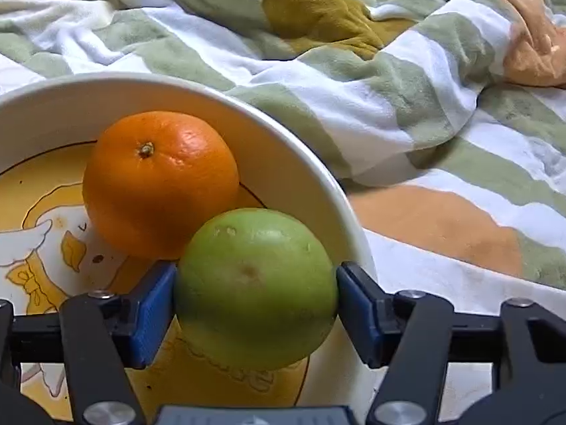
**If the green fruit @ 255,277 and the large orange @ 159,175 were swept rightward together in the camera's view, which of the large orange @ 159,175 or the green fruit @ 255,277 would be at the back, liable to be bumped from behind?**
The large orange

**Viewed upside down, would the green fruit @ 255,277 look lower in the photo than the large orange @ 159,175?**
No

**Trading the positions of the green fruit @ 255,277 and the large orange @ 159,175, which of them, the green fruit @ 255,277 or the large orange @ 159,175, moves to the right?**
The large orange

**If you crop this photo from the top edge downward, is the green fruit @ 255,277 the last of the two to be cut away, compared with the large orange @ 159,175?**
Yes

